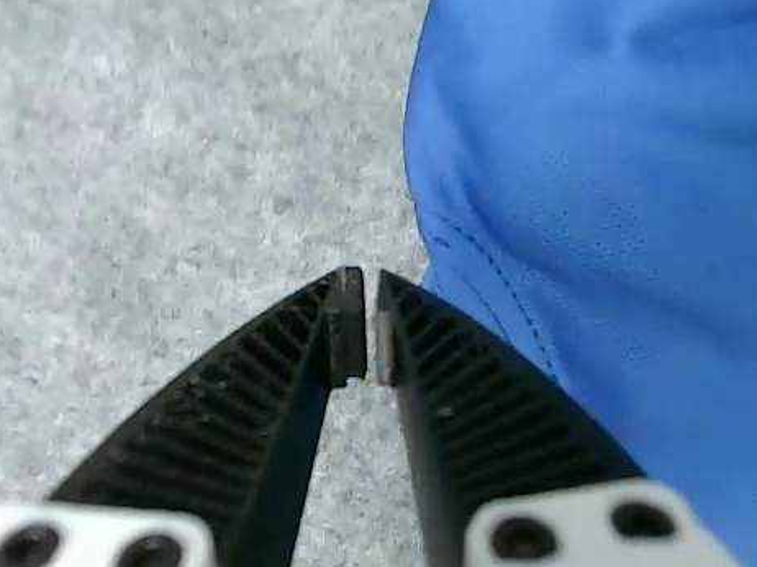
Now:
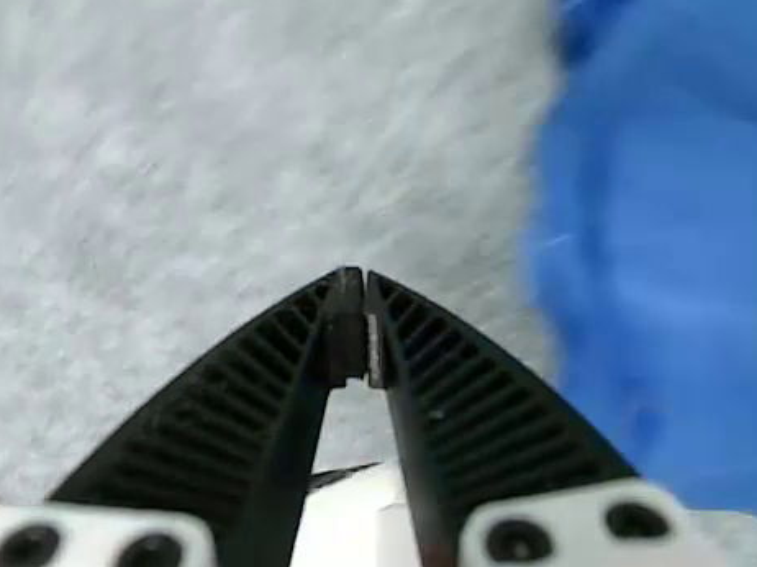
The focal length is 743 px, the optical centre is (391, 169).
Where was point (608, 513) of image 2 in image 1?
on the gripper
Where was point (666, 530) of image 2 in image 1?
on the gripper
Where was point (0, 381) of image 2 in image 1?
out of view
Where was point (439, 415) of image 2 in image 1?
on the gripper
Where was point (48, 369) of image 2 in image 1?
[42, 431]
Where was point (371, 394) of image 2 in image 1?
hidden
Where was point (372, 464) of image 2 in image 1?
out of view
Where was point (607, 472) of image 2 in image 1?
on the gripper
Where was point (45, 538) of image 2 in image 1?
on the gripper
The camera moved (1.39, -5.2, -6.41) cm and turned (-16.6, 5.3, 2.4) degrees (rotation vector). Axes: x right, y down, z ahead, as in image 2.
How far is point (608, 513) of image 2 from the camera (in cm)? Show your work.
Same point in image 1: it moves with the camera, so can't triangulate
Depth by eye: about 7.5 cm
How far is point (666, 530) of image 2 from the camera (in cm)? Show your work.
Same point in image 1: it moves with the camera, so can't triangulate
Depth by eye: about 7.4 cm
